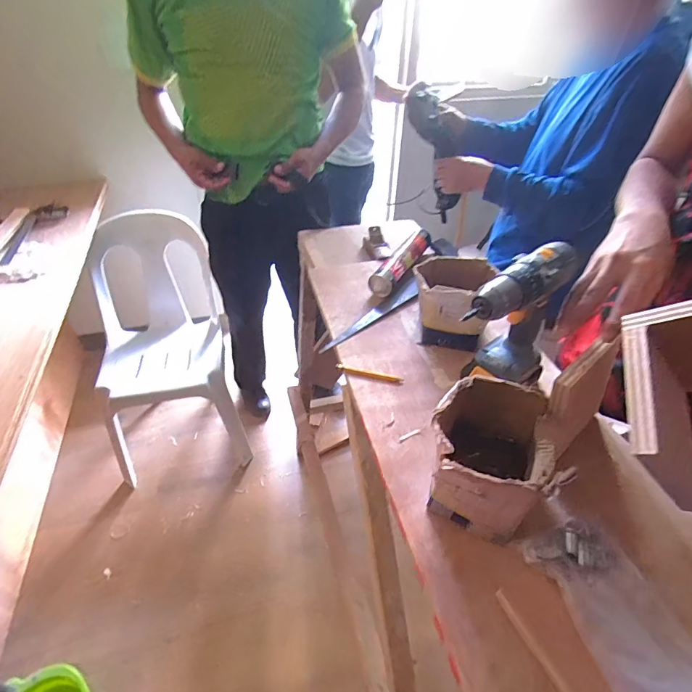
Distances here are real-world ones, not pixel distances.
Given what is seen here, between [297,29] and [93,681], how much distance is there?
1.635 metres

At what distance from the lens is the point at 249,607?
1.213 meters

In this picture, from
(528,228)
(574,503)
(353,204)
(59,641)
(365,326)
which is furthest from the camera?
(353,204)

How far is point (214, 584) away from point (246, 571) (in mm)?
97

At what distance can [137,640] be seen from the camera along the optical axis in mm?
1131

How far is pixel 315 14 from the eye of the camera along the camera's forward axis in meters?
0.860

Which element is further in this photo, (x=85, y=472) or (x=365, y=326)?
(x=85, y=472)

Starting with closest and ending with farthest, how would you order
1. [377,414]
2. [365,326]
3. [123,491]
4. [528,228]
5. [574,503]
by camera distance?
[574,503] → [377,414] → [365,326] → [528,228] → [123,491]

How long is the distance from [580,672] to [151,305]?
4.957 ft

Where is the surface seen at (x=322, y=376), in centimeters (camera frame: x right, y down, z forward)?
(-7.7, 9.9, 134.1)

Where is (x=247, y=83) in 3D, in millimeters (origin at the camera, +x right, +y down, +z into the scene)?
(-223, -594, 928)

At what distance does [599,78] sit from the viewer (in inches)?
31.38

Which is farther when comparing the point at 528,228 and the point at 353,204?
the point at 353,204

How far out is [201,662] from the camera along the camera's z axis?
3.657ft

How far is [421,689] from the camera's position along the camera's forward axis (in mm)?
991

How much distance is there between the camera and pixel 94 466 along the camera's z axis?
1.522 meters

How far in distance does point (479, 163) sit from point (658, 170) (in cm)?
40.2

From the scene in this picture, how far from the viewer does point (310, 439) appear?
119.1cm

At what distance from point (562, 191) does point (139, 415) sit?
1664 millimetres

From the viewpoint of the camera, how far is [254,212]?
1.091 m

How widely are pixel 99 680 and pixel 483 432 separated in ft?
4.056

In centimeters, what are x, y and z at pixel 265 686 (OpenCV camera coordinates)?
(-21.5, 90.6, 108.9)

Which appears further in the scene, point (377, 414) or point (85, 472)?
point (85, 472)
